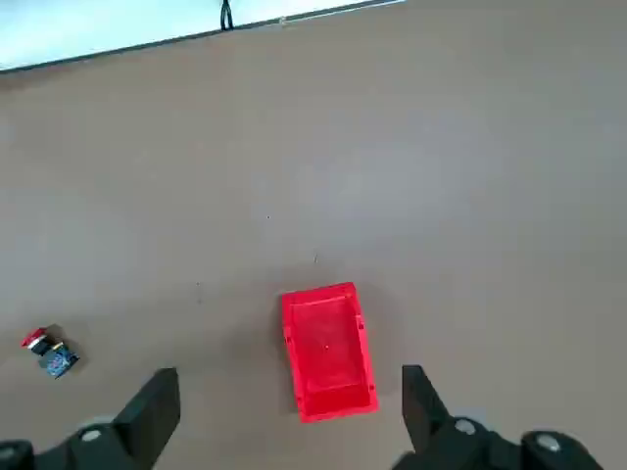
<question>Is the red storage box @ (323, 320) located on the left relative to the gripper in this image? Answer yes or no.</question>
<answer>no</answer>
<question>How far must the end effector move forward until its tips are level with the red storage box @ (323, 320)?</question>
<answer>42.6cm</answer>
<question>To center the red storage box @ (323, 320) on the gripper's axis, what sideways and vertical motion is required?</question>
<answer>right 2.1cm, down 12.7cm</answer>
